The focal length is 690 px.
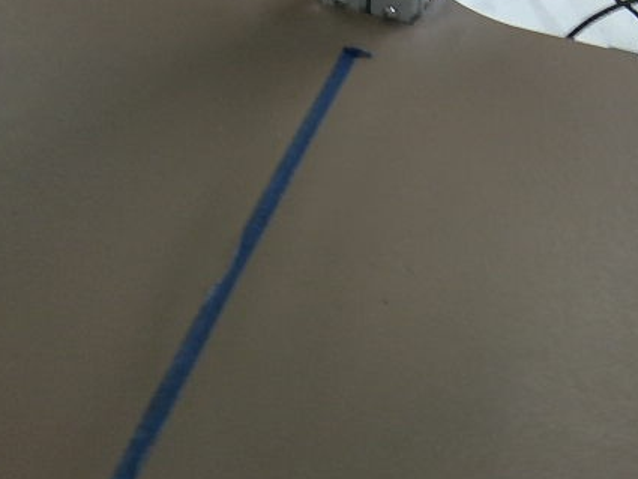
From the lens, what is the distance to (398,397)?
11.98 inches

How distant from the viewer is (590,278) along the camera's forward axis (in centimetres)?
32.5

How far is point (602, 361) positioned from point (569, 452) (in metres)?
0.044

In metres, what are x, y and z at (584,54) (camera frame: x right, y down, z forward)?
(0.152, -0.105, 0.386)

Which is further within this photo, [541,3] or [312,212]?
[541,3]

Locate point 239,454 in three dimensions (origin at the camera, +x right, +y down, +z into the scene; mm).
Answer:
(-33, 89, 296)

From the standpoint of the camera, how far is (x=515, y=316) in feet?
1.045

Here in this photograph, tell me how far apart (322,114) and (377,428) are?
0.167m

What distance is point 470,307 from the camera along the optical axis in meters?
0.321

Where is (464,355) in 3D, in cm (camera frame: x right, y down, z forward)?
(6.5, 5.2, 31.2)

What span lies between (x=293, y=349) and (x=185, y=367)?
4.8 centimetres

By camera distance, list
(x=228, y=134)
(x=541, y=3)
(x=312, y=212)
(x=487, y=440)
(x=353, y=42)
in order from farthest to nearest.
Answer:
1. (x=541, y=3)
2. (x=353, y=42)
3. (x=228, y=134)
4. (x=312, y=212)
5. (x=487, y=440)

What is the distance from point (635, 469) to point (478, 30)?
0.805 feet

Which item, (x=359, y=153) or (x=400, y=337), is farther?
(x=359, y=153)

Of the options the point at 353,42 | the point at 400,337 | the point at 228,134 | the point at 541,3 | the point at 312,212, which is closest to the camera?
the point at 400,337

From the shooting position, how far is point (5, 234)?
1.139ft

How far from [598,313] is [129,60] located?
28.3cm

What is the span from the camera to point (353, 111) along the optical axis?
0.373m

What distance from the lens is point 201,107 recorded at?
37.7 centimetres

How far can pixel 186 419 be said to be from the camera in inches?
11.96

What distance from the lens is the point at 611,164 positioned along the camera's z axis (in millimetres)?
353

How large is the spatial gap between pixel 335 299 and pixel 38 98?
202 millimetres
